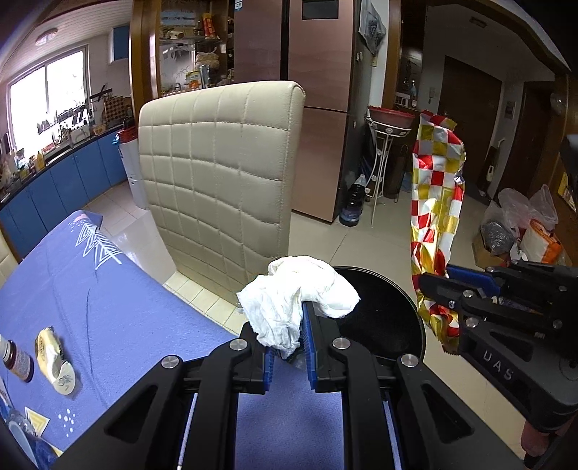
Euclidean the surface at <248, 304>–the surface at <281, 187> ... 20.5 cm
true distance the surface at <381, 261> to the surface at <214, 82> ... 197.9 cm
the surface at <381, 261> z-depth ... 133.1 cm
